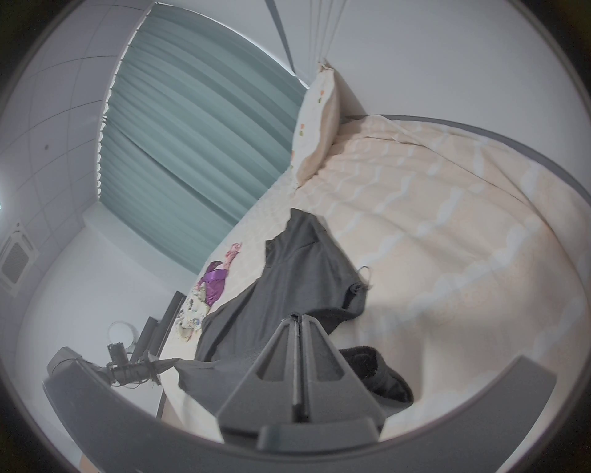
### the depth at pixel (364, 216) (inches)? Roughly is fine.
Approximately 9 in.

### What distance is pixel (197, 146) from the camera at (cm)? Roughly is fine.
Approximately 133 cm.

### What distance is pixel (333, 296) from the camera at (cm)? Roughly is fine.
Approximately 17 cm.

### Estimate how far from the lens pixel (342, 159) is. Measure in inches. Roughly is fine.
Approximately 17 in.

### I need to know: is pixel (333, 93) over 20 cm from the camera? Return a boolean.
True

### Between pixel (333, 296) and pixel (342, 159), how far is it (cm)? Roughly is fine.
Approximately 40 cm.

